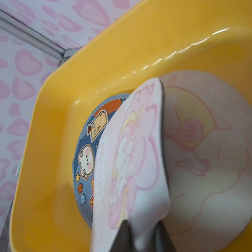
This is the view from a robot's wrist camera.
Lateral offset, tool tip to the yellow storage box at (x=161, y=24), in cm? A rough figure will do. Roughly 2 centimetres to the right.
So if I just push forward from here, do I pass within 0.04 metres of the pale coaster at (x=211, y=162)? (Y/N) N.
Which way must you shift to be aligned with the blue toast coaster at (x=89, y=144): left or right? Left for the blue toast coaster at (x=89, y=144).
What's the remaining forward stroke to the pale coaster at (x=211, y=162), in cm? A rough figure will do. About 5 centimetres.
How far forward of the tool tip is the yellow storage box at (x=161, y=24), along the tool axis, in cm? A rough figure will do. The yellow storage box at (x=161, y=24) is 13 centimetres ahead.
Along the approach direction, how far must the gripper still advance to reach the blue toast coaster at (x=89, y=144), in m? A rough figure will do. About 0.15 metres along the axis.
